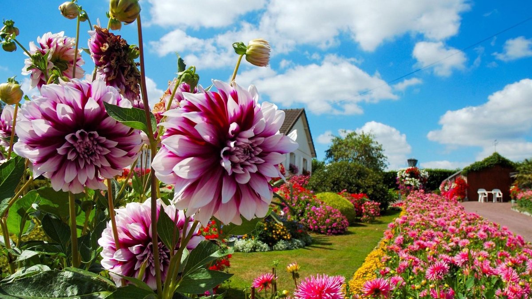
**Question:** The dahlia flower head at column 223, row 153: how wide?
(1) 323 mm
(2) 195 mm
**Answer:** (2) 195 mm

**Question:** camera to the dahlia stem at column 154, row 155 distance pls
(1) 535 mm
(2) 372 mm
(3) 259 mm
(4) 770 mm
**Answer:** (4) 770 mm

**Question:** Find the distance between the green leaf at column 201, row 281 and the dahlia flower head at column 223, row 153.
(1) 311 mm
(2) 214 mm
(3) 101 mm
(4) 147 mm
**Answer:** (2) 214 mm

